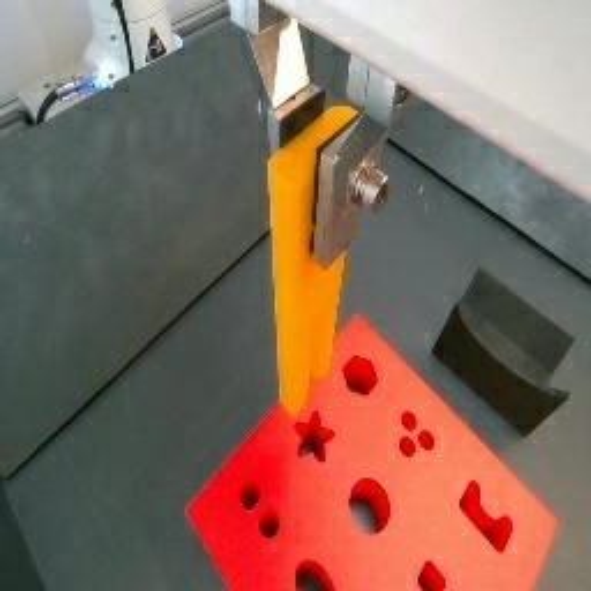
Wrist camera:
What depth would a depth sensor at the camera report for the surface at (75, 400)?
15.1 inches
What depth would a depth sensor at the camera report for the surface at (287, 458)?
12.9 inches
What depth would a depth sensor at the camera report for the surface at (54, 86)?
23.6 inches
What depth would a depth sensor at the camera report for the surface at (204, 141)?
17.8 inches
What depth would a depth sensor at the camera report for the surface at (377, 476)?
12.7 inches
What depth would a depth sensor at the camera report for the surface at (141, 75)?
15.9 inches
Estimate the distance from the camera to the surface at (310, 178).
4.9 inches
